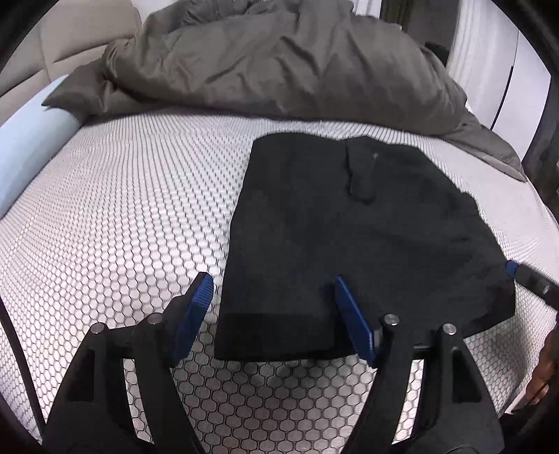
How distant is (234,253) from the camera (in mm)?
137

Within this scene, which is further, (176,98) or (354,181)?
(176,98)

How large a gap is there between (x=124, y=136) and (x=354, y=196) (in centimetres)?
37.4

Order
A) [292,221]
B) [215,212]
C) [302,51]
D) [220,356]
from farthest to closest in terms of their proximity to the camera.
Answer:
[302,51]
[215,212]
[292,221]
[220,356]

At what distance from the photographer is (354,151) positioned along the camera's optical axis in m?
0.217

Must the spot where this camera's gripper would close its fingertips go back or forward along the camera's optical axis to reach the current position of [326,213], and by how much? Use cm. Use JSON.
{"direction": "forward", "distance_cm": 3.4}

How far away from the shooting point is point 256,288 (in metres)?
0.121

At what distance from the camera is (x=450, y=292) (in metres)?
0.122

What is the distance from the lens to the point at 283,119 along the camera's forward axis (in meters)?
0.379

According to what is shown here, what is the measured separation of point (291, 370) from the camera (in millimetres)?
109

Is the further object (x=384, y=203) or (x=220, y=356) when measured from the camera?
(x=384, y=203)

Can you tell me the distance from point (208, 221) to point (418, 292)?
17.9 centimetres

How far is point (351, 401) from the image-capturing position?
0.095 m

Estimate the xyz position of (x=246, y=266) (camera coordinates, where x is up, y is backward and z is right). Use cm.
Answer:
(-2.6, -13.0, -1.8)

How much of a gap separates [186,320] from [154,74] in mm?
478

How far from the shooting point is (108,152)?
253 millimetres

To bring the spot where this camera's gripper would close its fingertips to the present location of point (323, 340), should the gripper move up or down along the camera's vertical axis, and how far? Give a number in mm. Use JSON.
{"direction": "down", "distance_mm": 28}

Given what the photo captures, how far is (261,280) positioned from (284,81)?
377mm

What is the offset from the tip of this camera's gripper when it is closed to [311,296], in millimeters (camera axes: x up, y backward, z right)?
(-7, 12, 21)

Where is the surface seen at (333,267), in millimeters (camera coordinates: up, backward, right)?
(-28, -134, 37)

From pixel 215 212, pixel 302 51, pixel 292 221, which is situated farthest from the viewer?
pixel 302 51

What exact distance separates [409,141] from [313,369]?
1.461 ft

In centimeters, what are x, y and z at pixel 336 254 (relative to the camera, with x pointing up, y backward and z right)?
(-2.0, -14.1, 4.1)

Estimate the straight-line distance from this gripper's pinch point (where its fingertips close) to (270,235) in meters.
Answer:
0.032

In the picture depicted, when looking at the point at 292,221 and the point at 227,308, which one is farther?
the point at 292,221

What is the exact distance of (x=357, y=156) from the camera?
0.210m

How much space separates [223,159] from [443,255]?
0.838ft
